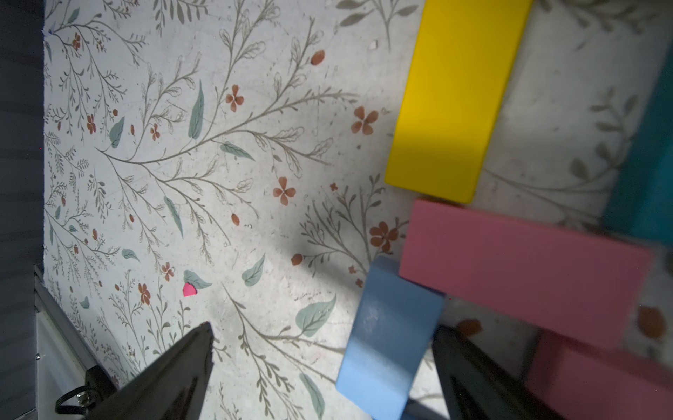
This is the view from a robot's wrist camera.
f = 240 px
Q: If the arm picks up objects in order from the right of the image to the left, which does it grab first, the light blue block near 400,308 or the pink block near 562,279?
A: The pink block.
Q: Imagine looking back at the camera from the far side of the scene. Would the pink block near 562,279 be on your right or left compared to the light blue block near 400,308?
A: Left.
Q: If you cut the photo in half but wanted to keep the yellow block near 470,32, which half would you keep, right or left?
A: Right.
Q: Would lifting the yellow block near 470,32 straight up in the picture leave it on the right side of the image?
A: Yes.
